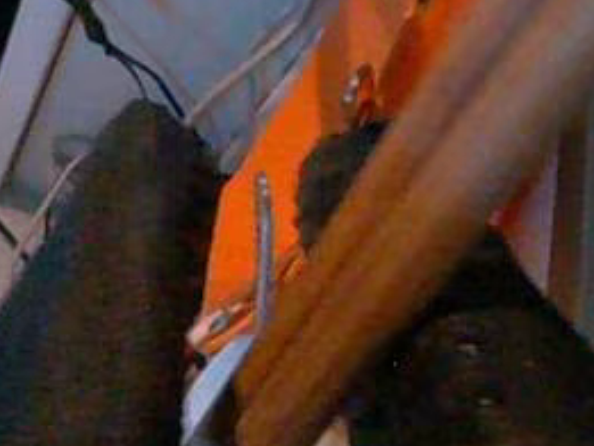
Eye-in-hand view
<question>Give the range difference of pixel (281, 44) relative to pixel (556, 215).</question>
<answer>I'd say 28.2cm.</answer>
<question>how far away is pixel (178, 283) from the camera in this shot</question>
<answer>It's roughly 7.1cm from the lens.</answer>
<question>Between pixel (281, 44) and pixel (547, 242), what's the distance?</question>
<answer>Approximately 32.1cm.</answer>
<question>farther from camera: pixel (244, 46) than pixel (456, 124)? Write 1 for yes and 0 for no.</question>
<answer>1</answer>
